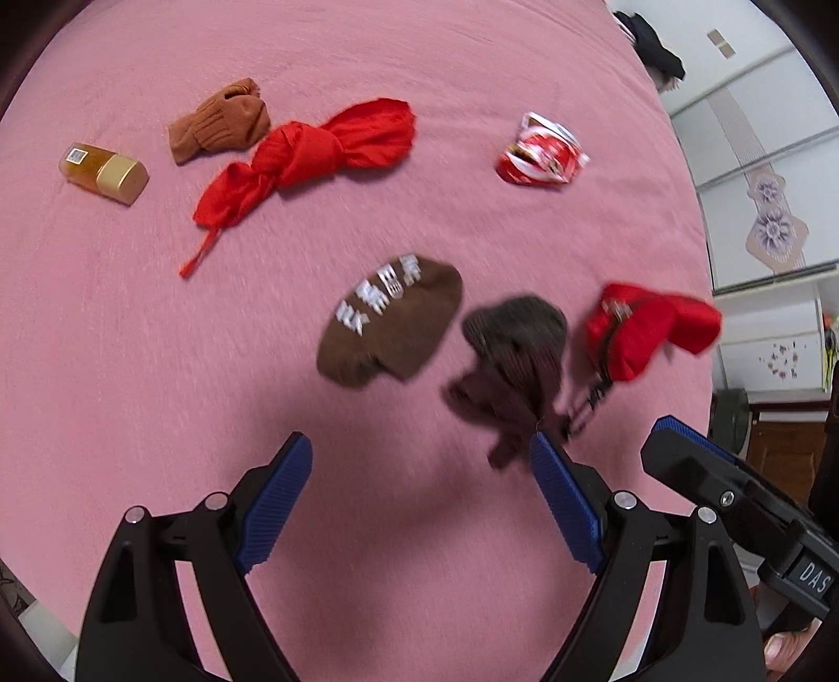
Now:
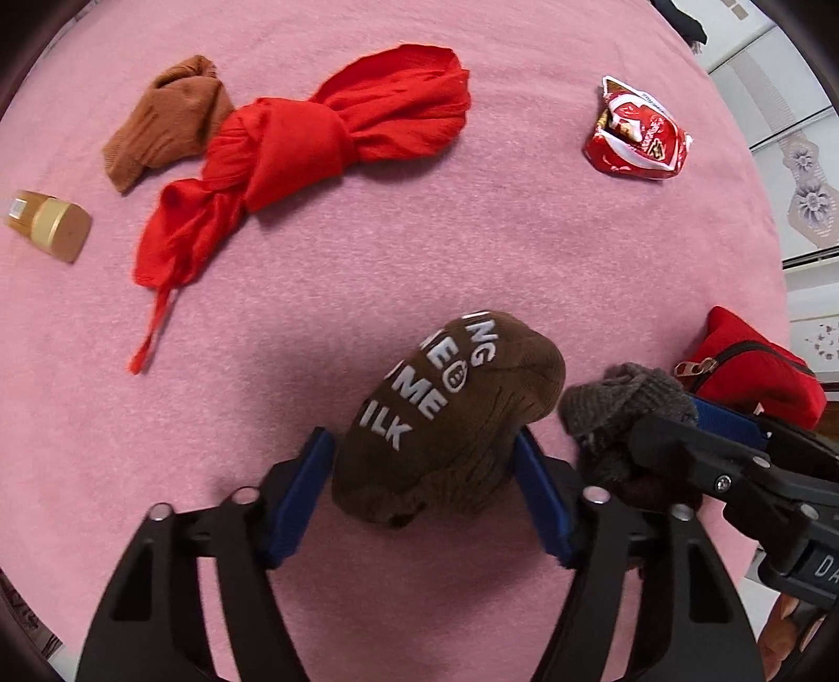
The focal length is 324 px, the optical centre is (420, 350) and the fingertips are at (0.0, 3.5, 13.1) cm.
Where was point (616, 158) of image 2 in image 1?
[517, 172]
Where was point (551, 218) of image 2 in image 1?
[461, 209]
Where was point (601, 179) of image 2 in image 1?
[505, 186]
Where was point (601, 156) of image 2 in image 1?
[506, 171]
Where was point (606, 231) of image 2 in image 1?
[502, 220]
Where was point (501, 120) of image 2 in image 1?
[438, 146]
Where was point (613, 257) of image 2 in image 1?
[506, 236]
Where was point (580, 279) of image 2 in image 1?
[478, 246]
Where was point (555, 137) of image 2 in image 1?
[474, 158]
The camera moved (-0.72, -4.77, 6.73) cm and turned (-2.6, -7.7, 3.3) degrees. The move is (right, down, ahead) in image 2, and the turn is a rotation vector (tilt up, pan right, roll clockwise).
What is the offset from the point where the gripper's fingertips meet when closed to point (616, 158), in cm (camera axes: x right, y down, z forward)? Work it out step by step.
In image 1: (517, 172)
Lens distortion: too large to triangulate
Depth by eye ≈ 11.4 cm
Right of the camera ≈ 9.4 cm
Down from the camera ≈ -9.3 cm
Offset = (right, down, depth) - fingertips = (9.4, -9.3, 11.4) - (0.0, 3.5, 13.1) = (9.4, -12.8, -1.7) cm
Between the fingers? no
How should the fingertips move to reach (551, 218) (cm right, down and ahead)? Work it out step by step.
In image 1: (461, 209)
Lens distortion: too large to triangulate
Depth by eye ≈ 11.5 cm
Right of the camera ≈ 5.3 cm
Down from the camera ≈ -5.3 cm
Offset = (right, down, depth) - fingertips = (5.3, -5.3, 11.5) - (0.0, 3.5, 13.1) = (5.3, -8.8, -1.6) cm
Between the fingers? no
